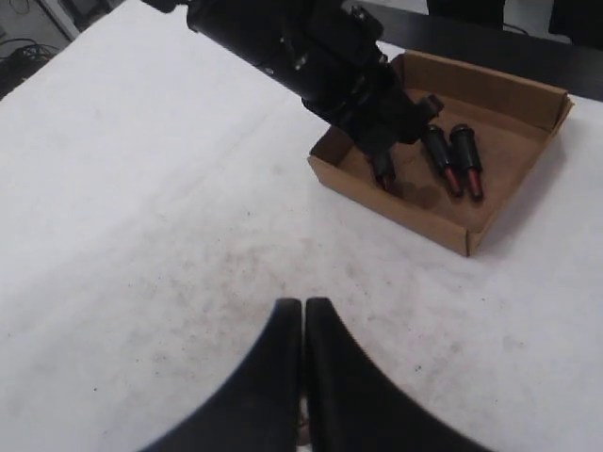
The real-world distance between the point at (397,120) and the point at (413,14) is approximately 10.7in.
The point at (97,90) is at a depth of 24.5in.
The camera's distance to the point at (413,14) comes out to 21.3in.
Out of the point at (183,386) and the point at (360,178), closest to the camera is the point at (183,386).
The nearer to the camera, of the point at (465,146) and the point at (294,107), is the point at (465,146).
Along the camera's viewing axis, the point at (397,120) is 13.1in out.
